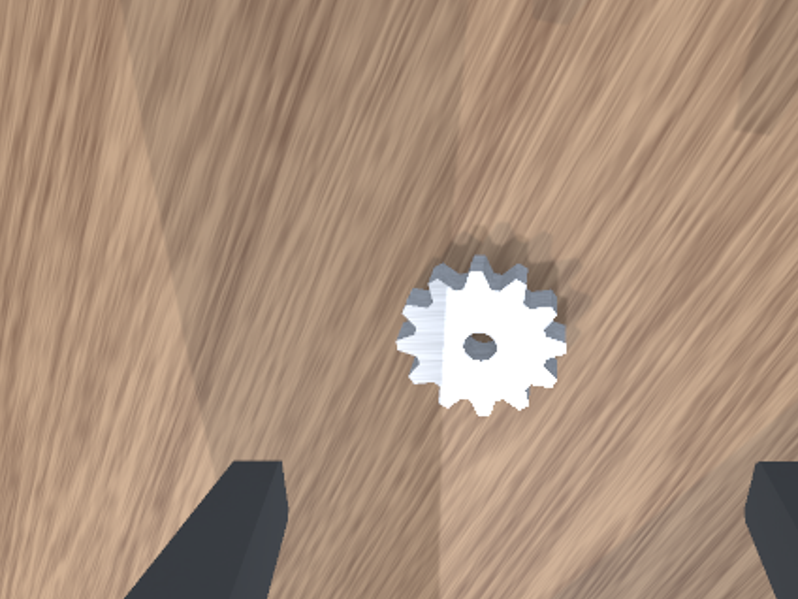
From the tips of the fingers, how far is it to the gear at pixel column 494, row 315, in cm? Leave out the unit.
5.6
